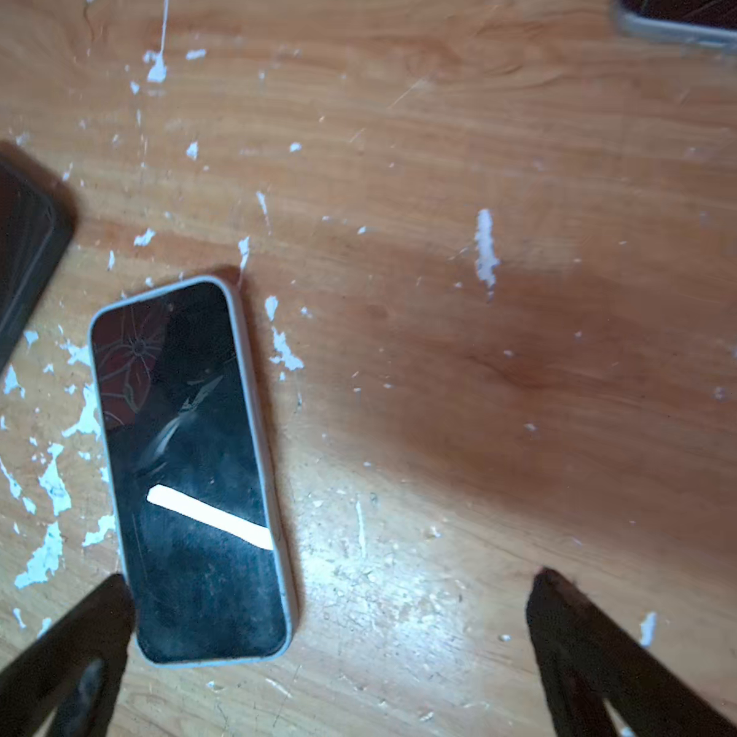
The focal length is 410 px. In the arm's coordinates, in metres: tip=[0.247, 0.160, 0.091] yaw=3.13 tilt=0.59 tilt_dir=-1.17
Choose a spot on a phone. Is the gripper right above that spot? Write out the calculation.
Phone: at (205, 559)
Spot straight below the gripper: (377, 501)
Error right in the image ≈ -0.072 m
Error up in the image ≈ -0.024 m
Image right, in the arm's axes = (cos(yaw), sin(yaw)) = (cos(3.13), sin(3.13)) = (-1.000, 0.012)
Image up, in the arm's axes = (-sin(yaw), cos(yaw)) = (-0.012, -1.000)
Move = error right × image right + error up × image up = -0.072 × (-1.000, 0.012) + (-0.024) × (-0.012, -1.000) = (0.072, 0.023) m
Goal = tip + move = (0.247, 0.160) + (0.072, 0.023) = (0.319, 0.183) m
Length of the move = √(0.072² + 0.023²) = 0.076 m
Lined up (within 0.02 m)? 0.076 ≥ 0.02, so no
